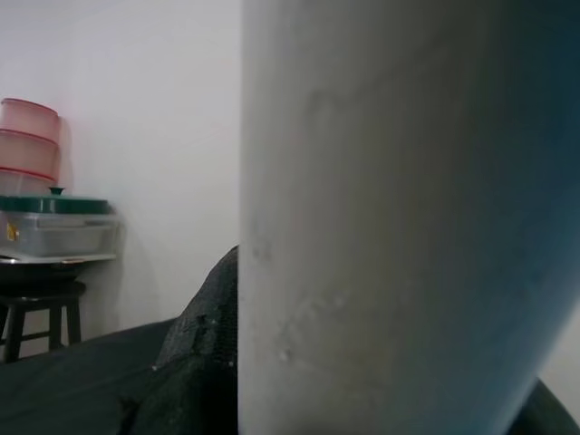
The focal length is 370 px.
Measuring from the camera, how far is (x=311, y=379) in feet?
0.229

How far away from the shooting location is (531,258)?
73 mm

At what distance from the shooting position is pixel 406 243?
67 millimetres

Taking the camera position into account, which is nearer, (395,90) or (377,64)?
(395,90)

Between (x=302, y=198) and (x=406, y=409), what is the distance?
4.4 cm

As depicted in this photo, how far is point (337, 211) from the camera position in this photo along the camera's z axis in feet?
0.217

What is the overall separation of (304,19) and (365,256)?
0.045 meters

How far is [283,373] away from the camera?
0.070 meters

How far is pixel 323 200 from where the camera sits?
0.066 metres

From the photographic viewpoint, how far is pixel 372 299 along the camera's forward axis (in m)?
0.068

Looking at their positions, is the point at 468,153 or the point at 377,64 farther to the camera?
the point at 377,64

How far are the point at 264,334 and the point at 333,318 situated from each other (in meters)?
0.014

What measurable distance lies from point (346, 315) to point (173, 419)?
33 mm

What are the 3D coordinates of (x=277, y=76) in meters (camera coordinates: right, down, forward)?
(-0.004, -0.032, 0.082)

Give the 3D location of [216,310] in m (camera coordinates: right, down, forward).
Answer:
(-0.015, 0.017, 0.070)

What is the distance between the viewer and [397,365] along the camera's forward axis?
69 millimetres

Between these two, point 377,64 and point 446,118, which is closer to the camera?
point 446,118

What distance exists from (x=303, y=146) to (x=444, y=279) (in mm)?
35

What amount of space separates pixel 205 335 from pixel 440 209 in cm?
4.7

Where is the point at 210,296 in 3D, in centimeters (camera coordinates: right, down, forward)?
(-1.6, 1.5, 7.3)

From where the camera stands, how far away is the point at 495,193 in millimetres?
64
